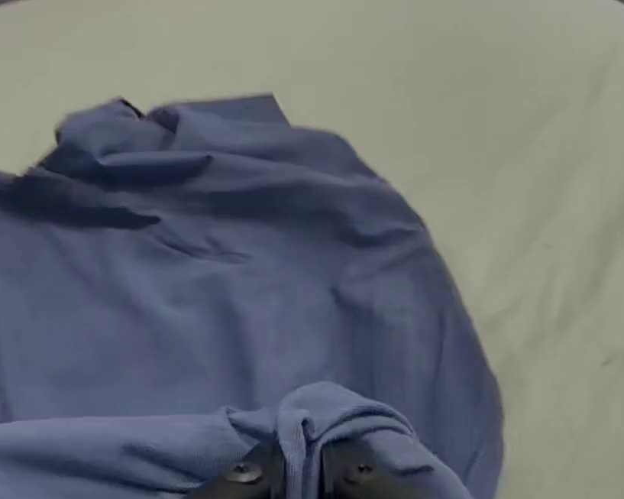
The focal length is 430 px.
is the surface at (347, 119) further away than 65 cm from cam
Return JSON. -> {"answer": false}
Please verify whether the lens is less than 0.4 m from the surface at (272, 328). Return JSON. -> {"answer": true}
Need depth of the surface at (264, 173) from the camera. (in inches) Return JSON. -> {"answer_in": 8.8}
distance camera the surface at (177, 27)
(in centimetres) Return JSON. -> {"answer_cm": 45.3}
